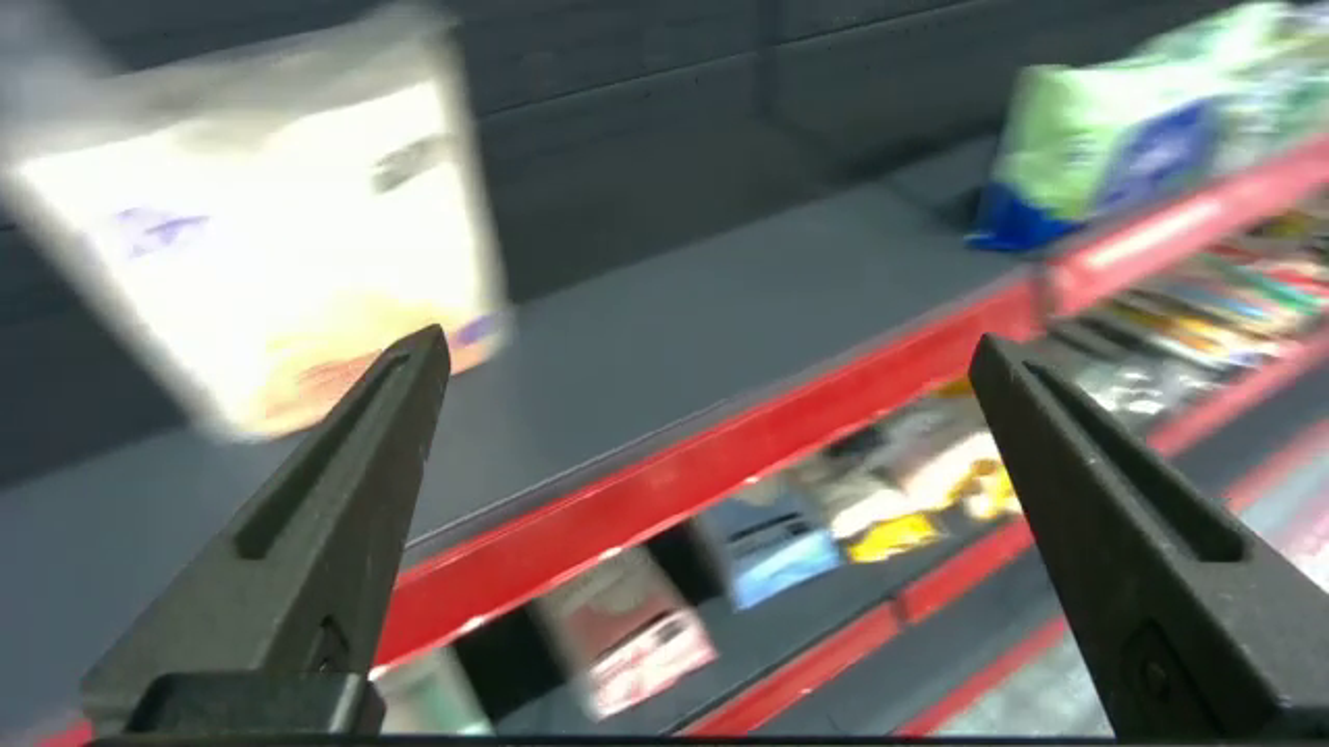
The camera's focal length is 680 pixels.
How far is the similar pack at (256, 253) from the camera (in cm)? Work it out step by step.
Physical size: about 17.6 cm
Opposite edges: (215, 55), (293, 429)
Apparent size = sqrt((293 - 215)^2 + (429 - 55)^2) = 382 px
Depth = focal length * physical size / apparent size = 680 * 17.6 / 382 = 31.3 cm
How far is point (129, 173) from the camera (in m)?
0.263
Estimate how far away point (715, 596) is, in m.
0.726
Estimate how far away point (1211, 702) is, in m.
0.069
